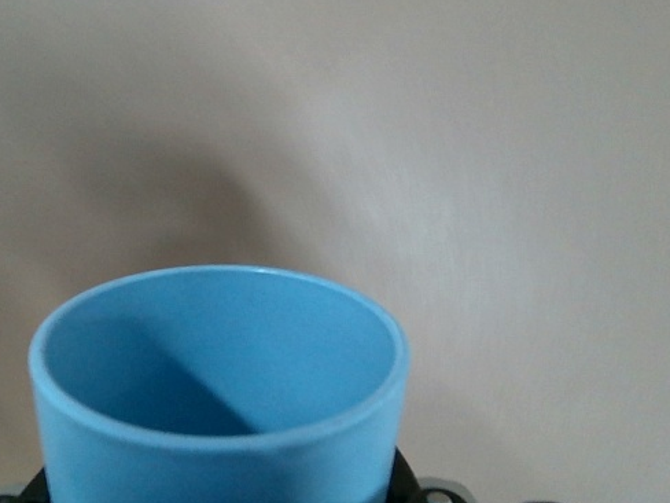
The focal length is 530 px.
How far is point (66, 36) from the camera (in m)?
0.240
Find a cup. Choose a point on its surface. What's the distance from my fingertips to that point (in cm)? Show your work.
Where the fingertips would meet: at (232, 443), depth ≈ 16.4 cm
Cup: at (218, 401), depth ≈ 15.4 cm
Forward = object depth - fingertip depth = 15.4 - 16.4 = -1.0 cm
Right of the fingertips ≈ -0.3 cm
Down from the fingertips ≈ -1.6 cm
Distance = √(forward² + right² + down²) = √((-1.0)² + (-0.3)² + (-1.6)²) = 1.9 cm
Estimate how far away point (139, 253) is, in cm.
25.5
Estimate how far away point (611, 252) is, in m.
0.242
